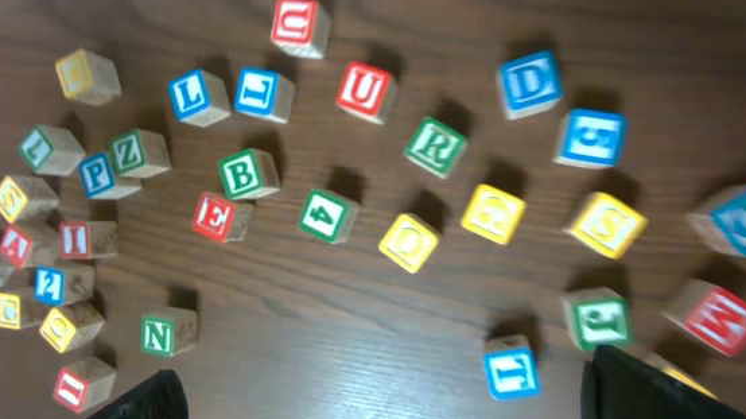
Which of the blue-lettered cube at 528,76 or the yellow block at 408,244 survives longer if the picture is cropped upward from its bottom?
the blue-lettered cube
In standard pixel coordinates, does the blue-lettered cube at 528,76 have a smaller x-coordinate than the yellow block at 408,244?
no
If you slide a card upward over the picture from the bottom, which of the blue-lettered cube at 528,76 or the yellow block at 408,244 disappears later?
the blue-lettered cube
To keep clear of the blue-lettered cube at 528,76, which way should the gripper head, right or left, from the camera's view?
left
